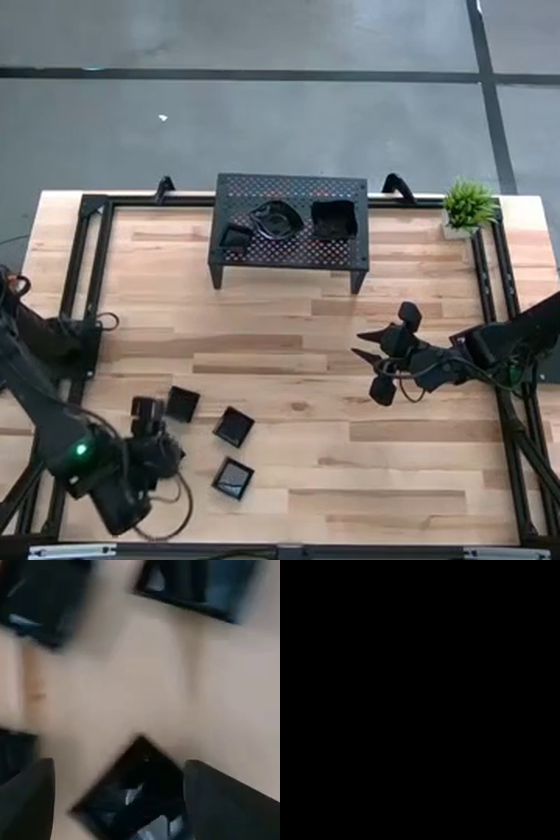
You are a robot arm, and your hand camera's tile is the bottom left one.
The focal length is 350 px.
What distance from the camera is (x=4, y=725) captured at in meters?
0.219

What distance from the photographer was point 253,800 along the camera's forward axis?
82 mm

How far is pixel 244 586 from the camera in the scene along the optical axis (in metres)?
0.201

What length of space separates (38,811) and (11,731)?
139 mm

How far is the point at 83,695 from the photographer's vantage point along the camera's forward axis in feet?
0.709

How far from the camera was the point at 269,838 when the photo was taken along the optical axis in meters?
0.067

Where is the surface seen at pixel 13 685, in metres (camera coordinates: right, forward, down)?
(-0.082, 0.220, -0.010)

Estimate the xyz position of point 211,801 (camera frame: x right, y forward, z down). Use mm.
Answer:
(17, 89, 25)

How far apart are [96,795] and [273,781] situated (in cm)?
9.9

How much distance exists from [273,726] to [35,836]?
163 millimetres

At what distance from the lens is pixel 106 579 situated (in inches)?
8.68

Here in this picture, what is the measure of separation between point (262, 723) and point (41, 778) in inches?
6.02

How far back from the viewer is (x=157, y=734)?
0.211 m

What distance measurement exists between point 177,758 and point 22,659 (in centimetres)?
11.5

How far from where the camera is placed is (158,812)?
195 millimetres

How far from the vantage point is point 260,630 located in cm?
21.1

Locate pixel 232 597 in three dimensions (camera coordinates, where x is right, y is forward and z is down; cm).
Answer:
(4.9, 20.1, -5.5)
